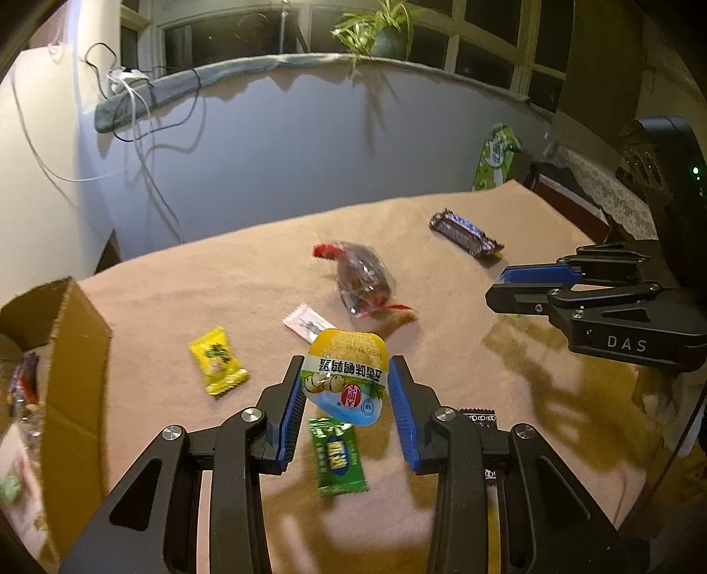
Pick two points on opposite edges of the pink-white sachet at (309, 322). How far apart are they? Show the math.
True span ~ 2.1 cm
Endpoints: (299, 336), (317, 313)
Span in the image = sqrt((317 - 299)**2 + (336 - 313)**2) = 29 px
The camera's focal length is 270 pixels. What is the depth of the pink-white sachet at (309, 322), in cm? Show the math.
Distance from the camera = focal length * true span / span in the image = 270 * 2.1 / 29 = 19.6 cm
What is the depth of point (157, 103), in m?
0.345
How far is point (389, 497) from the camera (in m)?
0.111
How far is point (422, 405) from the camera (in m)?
0.084
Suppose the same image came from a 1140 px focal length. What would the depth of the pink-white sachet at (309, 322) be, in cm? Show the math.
Distance from the camera = focal length * true span / span in the image = 1140 * 2.1 / 29 = 82.6 cm
